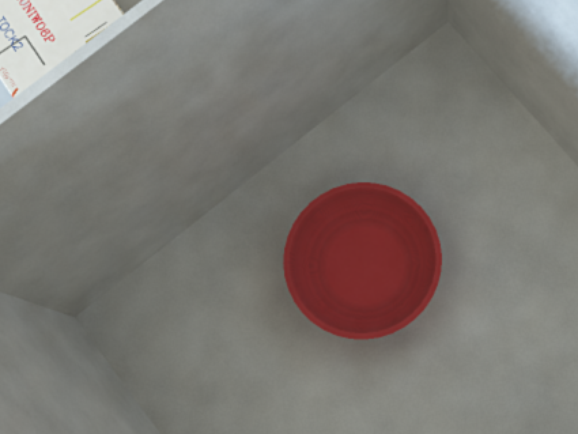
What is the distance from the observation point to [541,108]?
53.8 cm

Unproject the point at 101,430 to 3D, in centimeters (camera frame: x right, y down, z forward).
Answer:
(-7.8, 8.9, 46.4)

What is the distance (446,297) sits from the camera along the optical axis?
1.801 feet

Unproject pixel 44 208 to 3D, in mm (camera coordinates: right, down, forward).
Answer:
(-97, -3, 442)

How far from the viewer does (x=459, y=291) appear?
0.549m

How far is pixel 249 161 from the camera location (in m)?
0.554

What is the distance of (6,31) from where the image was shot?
587 millimetres

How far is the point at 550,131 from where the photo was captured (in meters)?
0.553

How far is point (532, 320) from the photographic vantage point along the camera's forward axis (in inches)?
21.27

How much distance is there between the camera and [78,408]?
0.458 metres

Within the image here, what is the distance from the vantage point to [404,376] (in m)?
0.544
